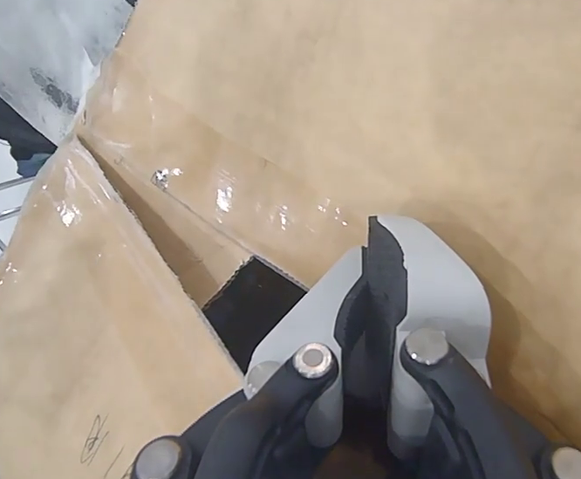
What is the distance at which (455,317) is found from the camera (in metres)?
0.085

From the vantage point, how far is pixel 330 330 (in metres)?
0.094

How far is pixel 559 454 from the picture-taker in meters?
0.060

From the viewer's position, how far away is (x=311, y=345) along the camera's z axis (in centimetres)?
8.8

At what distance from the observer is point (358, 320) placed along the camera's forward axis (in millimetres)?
102

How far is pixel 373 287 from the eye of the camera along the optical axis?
4.10 inches

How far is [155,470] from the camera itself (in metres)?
0.072

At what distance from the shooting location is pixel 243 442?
0.234ft
